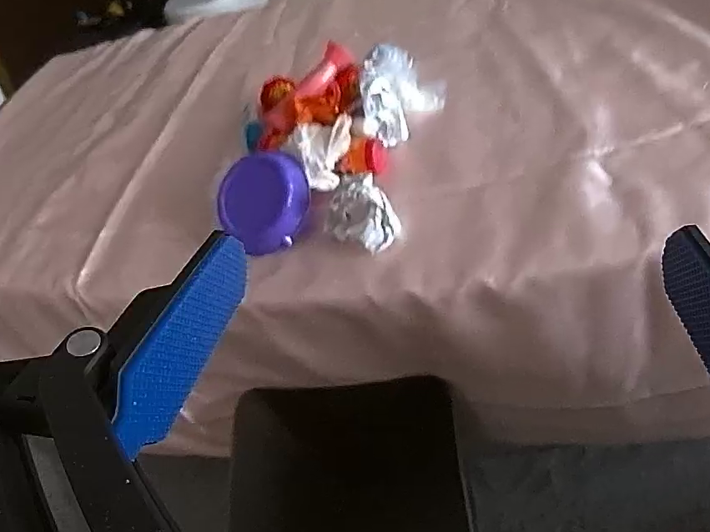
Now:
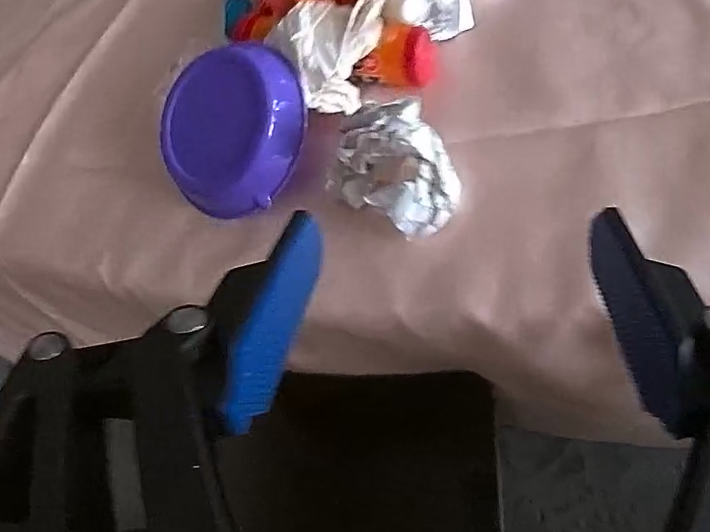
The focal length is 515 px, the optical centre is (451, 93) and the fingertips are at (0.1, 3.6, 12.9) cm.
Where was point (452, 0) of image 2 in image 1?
[394, 120]
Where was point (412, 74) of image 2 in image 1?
[371, 165]
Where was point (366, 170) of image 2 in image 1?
[346, 217]
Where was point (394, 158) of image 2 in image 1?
[361, 206]
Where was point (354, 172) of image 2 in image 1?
[339, 219]
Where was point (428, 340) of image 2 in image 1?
[387, 310]
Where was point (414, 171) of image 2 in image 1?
[372, 213]
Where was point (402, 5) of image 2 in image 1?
[363, 124]
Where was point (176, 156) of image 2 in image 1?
[231, 222]
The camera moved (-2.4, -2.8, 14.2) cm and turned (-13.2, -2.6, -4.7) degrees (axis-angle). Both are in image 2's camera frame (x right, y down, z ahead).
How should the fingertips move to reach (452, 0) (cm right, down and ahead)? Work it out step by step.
Same point in image 1: (394, 120)
Lens distortion: small
Corrected for the turn = (394, 120) rotated by (13.2, 2.6, 4.7) degrees = (420, -3)
Shift in x = 420 - 452 = -32 px
Pixels from centre = 420 - 451 = -31 px
Depth = (focal length × move right - pixels from centre × move ahead) / shift = (515 × (-2.4) - (-31) × 14.2) / (-32) = (-1236 - (-440.2)) / (-32) = -795.8 / (-32) = 24.9 cm
Right of the camera = (x - centre x) × depth / focal length = (452 - 451) × 24.9 / 515 = 0.0 cm
Down from the camera = (y - centre y) × depth / focal length = (0 - 93) × 24.9 / 515 = -4.5 cm
From the fingertips = (right, down, depth) - fingertips = (0.0, -4.5, 24.9) - (0.1, 3.6, 12.9) = (-0.1, -8.1, 12.0) cm
Between the fingers? no
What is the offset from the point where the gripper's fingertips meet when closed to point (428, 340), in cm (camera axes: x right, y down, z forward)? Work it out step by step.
Same point in image 1: (387, 310)
Lens distortion: noticeable, but triangulation still works here
Corrected for the turn = (387, 310) rotated by (13.2, 2.6, 4.7) degrees = (402, 175)
Shift in y = 175 - 340 = -165 px
Pixels from centre = 175 - 93 = 82 px
Depth = (focal length × move down - pixels from centre × move ahead) / shift = (515 × (-2.8) - 82 × 14.2) / (-165) = (-1442 - 1164.4) / (-165) = -2606.4 / (-165) = 15.8 cm
Right of the camera ≈ -0.8 cm
Down from the camera ≈ 8.3 cm
From the fingertips = (right, down, depth) - fingertips = (-0.8, 8.3, 15.8) - (0.1, 3.6, 12.9) = (-0.9, 4.7, 2.9) cm
Between the fingers? no
